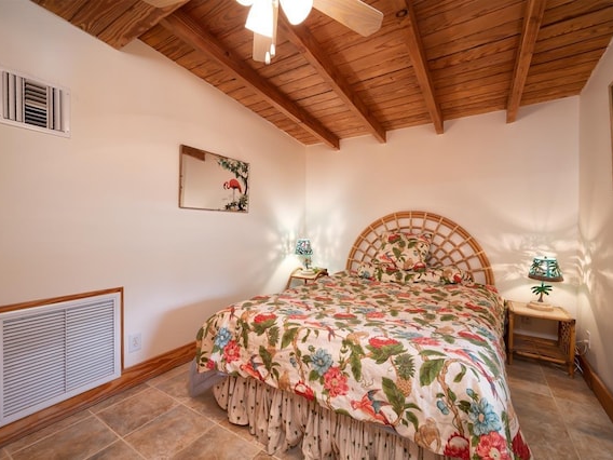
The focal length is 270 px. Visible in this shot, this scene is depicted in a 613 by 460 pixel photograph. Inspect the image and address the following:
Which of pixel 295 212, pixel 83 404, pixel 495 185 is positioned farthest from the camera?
pixel 295 212

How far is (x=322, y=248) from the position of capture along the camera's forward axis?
3.86 metres

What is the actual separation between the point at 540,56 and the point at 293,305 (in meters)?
2.58

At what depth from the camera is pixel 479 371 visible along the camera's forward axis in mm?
1017

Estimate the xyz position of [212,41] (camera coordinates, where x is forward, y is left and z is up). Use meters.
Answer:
(2.00, 0.68, 1.37)

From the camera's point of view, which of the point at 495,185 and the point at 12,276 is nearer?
the point at 12,276

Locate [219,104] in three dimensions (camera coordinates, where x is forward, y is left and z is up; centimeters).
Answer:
(273, 86, 125)

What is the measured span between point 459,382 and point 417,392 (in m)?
0.16

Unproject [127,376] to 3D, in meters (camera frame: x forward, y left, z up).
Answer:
(2.03, 1.30, -1.07)

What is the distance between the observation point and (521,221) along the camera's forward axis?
2.66 m

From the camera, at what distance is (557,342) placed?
2.45 m

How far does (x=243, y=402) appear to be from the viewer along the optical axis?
1665 mm

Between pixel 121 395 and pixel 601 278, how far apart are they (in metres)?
3.55

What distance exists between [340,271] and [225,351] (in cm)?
201

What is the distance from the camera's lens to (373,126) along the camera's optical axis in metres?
3.03

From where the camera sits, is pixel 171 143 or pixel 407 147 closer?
pixel 171 143

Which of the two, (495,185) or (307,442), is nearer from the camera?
(307,442)

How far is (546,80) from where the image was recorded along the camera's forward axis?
2.25m

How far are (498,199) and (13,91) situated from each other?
3.85m

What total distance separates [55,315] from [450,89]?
11.3ft

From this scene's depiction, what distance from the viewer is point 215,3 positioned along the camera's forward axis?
174cm

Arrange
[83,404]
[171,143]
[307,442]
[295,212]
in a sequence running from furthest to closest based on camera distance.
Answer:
1. [295,212]
2. [171,143]
3. [83,404]
4. [307,442]

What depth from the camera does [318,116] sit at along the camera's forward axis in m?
3.16
